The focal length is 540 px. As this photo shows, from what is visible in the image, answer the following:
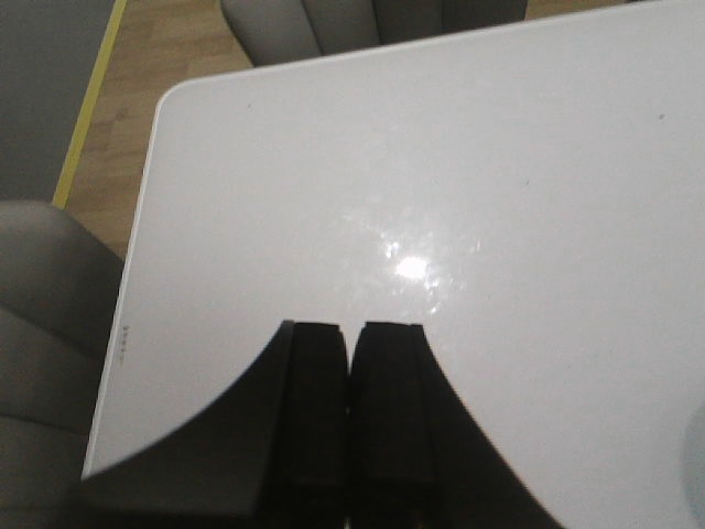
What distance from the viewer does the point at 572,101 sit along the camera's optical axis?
0.612 meters

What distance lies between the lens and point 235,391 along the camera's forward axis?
0.086 m

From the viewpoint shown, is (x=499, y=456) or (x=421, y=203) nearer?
(x=499, y=456)

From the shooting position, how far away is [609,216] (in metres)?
0.539

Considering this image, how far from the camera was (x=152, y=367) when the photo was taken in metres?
0.565

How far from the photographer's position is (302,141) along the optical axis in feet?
2.189

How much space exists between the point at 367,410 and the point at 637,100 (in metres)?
0.620

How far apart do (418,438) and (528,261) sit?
483 mm

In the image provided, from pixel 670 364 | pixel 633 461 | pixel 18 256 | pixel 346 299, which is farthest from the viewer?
pixel 18 256

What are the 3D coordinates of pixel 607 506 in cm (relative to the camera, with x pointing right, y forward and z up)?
(19.9, 42.7, -20.9)

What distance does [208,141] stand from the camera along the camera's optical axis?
69.9 centimetres

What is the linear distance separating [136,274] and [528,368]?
0.436m

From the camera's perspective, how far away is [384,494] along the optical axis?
0.072 metres

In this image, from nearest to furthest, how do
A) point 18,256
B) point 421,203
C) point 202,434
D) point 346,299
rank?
1. point 202,434
2. point 346,299
3. point 421,203
4. point 18,256

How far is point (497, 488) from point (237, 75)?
29.38 inches

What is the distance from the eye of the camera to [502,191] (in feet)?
1.895

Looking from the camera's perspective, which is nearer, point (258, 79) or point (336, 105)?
point (336, 105)

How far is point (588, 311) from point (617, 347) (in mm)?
39

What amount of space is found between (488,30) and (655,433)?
495 millimetres

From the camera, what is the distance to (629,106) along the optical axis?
1.948ft

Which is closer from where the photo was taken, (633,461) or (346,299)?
(633,461)

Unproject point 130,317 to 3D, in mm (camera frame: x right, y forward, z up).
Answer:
(-246, 600, -86)

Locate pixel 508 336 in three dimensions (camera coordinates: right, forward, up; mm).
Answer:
(144, 505, -90)
